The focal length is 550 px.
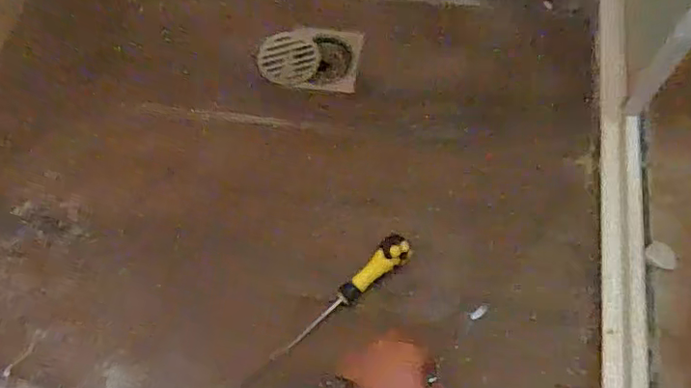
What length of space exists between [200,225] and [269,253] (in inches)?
4.01

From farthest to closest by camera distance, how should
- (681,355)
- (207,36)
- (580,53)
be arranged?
(207,36)
(580,53)
(681,355)

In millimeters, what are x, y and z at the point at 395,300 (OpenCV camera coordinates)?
(62, 133, 688)

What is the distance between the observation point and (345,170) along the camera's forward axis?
780 millimetres

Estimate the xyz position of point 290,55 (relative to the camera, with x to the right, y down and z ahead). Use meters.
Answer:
(-0.077, -0.195, 0.776)

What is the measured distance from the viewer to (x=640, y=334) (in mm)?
552

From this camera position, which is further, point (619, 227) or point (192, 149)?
point (192, 149)

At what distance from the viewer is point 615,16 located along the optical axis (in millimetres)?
718

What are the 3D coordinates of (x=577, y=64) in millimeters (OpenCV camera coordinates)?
(309, -173, 734)

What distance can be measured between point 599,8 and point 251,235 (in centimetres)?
56.2

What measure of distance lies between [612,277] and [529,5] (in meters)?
0.419

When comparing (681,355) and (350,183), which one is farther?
(350,183)

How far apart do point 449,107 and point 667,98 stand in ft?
0.880

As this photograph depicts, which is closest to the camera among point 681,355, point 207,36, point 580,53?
point 681,355

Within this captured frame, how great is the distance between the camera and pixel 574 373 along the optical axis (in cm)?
58.5

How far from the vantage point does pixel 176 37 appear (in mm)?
830

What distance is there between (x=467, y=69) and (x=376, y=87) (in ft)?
0.436

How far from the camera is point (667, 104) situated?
24.95 inches

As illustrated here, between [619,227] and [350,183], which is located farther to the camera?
[350,183]

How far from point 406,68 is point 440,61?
0.050 metres

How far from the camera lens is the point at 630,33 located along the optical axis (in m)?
0.693

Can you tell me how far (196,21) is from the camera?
853 millimetres

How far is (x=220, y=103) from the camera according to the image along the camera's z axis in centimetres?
77.3
